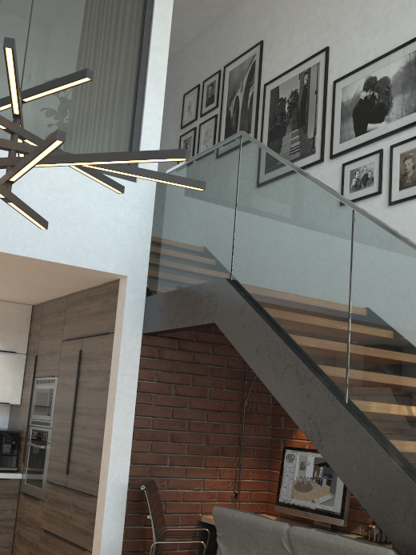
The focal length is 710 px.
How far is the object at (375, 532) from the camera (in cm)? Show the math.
Opposite edges: (366, 523), (389, 546)
Actual size ≈ 20.3 cm
Size in the image = sqrt((389 - 366)^2 + (546 - 523)^2) = 33 px
Depth = focal length * actual size / size in the image = 710 * 20.3 / 33 = 436.8 cm
